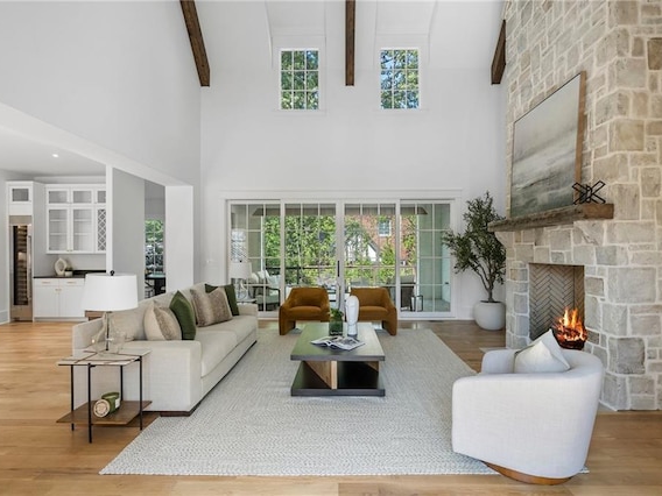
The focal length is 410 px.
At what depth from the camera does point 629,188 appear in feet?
10.6

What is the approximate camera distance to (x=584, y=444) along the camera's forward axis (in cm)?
225

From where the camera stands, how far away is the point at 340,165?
7.20 m

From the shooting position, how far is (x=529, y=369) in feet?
7.76

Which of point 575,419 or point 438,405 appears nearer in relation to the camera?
point 575,419

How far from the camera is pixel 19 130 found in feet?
11.7

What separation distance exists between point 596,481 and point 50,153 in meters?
7.34

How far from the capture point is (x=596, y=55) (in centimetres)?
347

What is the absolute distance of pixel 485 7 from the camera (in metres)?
6.58

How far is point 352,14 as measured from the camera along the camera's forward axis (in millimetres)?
6272

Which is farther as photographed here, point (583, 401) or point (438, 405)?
point (438, 405)

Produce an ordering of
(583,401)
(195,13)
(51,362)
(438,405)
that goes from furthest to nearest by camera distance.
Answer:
1. (195,13)
2. (51,362)
3. (438,405)
4. (583,401)

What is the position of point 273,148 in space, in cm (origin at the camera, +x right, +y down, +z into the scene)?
(-101, -175, 725)

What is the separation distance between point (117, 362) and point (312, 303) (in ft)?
12.2

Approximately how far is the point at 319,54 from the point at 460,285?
15.6 ft

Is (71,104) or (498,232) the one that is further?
(498,232)

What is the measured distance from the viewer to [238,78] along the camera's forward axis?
7260 millimetres

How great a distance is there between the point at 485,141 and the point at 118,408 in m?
6.61

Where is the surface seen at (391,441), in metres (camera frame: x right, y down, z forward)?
(0.40, 1.29, 2.74)

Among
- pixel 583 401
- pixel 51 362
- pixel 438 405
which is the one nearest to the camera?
pixel 583 401

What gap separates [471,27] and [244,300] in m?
5.92

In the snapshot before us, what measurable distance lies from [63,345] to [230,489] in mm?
4470

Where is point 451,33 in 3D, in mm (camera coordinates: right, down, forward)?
(2016, -3590, 6843)
